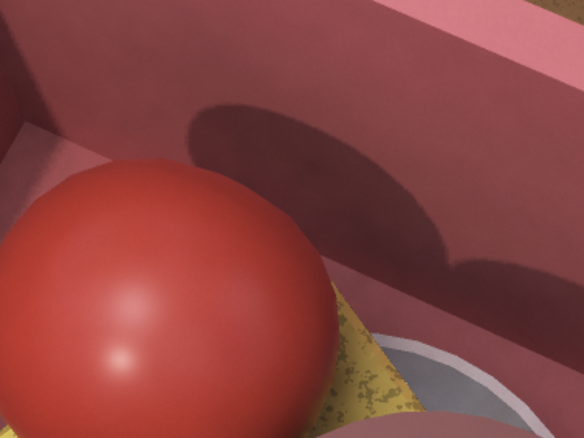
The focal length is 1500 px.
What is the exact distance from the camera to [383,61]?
28.1 cm

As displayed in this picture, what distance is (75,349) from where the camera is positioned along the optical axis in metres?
0.261

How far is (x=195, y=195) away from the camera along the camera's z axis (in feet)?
0.894

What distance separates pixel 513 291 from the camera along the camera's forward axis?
1.223 ft

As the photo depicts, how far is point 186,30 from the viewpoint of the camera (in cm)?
31.1

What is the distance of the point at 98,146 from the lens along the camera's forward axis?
420mm

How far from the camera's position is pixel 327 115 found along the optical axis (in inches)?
12.59

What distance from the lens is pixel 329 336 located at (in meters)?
0.281
